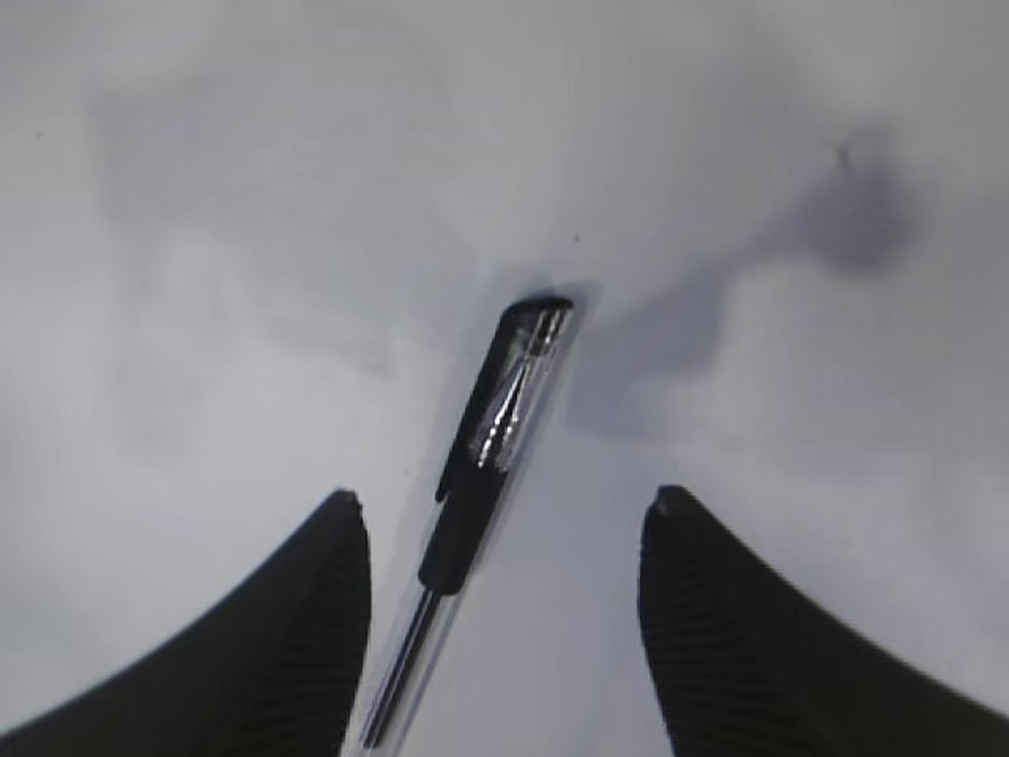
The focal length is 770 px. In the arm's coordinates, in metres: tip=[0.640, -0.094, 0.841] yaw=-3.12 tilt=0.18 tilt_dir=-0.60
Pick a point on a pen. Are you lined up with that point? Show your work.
Pen: at (524, 354)
Spot straight below the gripper: (524, 412)
Error right in the image ≈ 0.000 m
Error up in the image ≈ 0.013 m
Image right, in the arm's axes = (cos(yaw), sin(yaw)) = (cos(-3.12), sin(-3.12)) = (-1.000, -0.022)
Image up, in the arm's axes = (-sin(yaw), cos(yaw)) = (0.022, -1.000)
Move = error right * image right + error up * image up = 0.000 * (-1.000, -0.022) + 0.013 * (0.022, -1.000) = (0.000, -0.013) m
Target = tip + move = (0.640, -0.094) + (0.000, -0.013) = (0.640, -0.107) m
Length of the move = sqrt(0.000^2 + (-0.013)^2) = 0.013 m
Lined up (within 0.02 m)? 0.013 < 0.02, so yes
